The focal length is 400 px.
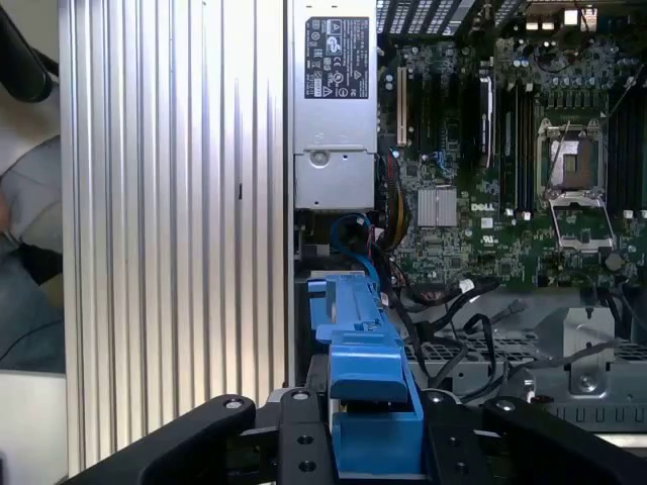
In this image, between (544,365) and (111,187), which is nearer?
(544,365)

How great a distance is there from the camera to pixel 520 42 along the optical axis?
438mm

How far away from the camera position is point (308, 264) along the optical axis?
369 millimetres

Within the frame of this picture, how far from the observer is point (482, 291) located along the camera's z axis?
0.323m

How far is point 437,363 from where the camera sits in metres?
0.385

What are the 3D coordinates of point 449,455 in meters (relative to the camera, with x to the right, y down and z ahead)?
(0.027, 0.046, 0.087)

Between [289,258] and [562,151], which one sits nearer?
[289,258]

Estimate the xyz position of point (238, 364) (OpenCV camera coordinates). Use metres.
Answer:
(-0.106, 0.144, 0.490)

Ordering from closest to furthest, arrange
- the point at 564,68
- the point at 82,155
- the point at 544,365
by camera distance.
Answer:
1. the point at 544,365
2. the point at 564,68
3. the point at 82,155

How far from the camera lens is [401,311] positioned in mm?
358

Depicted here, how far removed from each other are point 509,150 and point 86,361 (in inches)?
22.03

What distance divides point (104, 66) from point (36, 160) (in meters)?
0.256

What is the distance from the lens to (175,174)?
481 mm

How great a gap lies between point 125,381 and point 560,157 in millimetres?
584

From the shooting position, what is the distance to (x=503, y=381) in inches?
14.24

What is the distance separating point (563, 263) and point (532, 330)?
3.43 inches

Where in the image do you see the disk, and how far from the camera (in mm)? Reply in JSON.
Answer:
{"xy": [364, 375], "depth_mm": 107}

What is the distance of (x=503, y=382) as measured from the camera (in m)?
0.362
